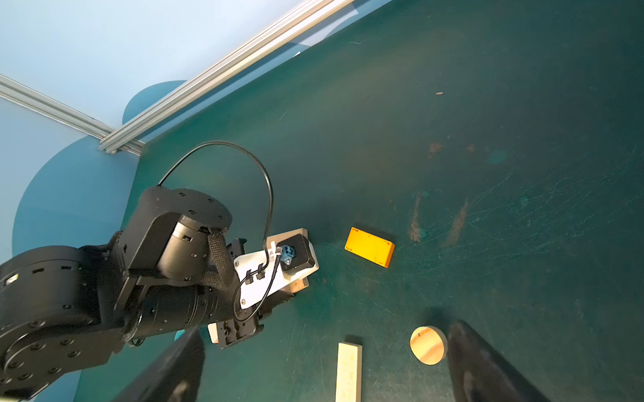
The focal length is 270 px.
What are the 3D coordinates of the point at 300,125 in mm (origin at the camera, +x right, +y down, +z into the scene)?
(-39, -131, 482)

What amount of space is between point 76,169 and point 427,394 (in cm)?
90.8

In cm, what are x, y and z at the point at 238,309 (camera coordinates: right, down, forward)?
(-8.3, 10.0, 27.3)

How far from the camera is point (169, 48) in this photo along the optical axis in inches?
21.55

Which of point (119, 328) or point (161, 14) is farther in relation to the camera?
point (161, 14)

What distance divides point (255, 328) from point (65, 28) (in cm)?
66.5

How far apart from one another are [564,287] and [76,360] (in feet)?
1.273

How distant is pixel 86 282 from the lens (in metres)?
0.184

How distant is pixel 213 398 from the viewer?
41.1 cm

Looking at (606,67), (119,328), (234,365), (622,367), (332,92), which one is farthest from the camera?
(332,92)

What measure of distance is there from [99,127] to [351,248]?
0.809 m

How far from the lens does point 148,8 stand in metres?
0.476

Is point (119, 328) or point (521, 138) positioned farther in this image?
point (521, 138)

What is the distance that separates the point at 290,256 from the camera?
27.2cm

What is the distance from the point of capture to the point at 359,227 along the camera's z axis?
364 mm

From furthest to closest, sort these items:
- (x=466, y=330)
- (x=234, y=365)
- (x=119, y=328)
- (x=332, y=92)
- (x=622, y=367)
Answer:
(x=332, y=92) → (x=234, y=365) → (x=622, y=367) → (x=119, y=328) → (x=466, y=330)

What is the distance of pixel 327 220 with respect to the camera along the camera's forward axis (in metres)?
0.393

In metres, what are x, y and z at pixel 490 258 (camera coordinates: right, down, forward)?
(0.172, 0.054, 0.278)

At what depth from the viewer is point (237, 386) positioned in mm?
395

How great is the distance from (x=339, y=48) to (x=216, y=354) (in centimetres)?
53.1

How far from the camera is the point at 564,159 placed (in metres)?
0.267

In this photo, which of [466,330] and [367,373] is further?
[367,373]

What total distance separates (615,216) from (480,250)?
0.109 metres
